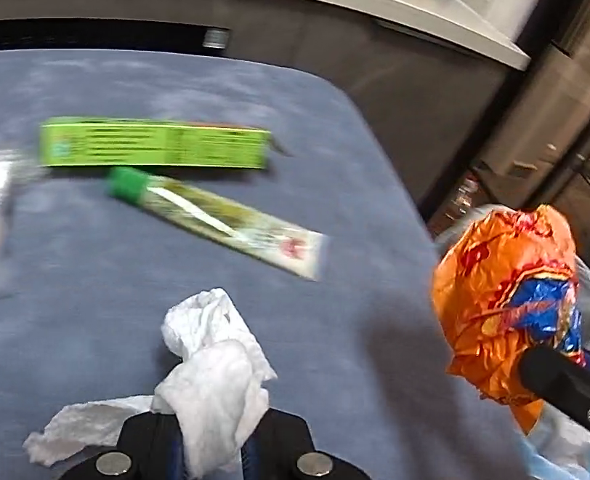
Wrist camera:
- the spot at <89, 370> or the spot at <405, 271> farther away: the spot at <405, 271>
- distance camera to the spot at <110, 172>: 11.3 in
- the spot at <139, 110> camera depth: 13.5 in
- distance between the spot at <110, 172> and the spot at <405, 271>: 8.8 in
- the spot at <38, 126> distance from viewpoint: 11.6 in
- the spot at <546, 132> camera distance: 82.3 in
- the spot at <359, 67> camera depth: 30.4 in
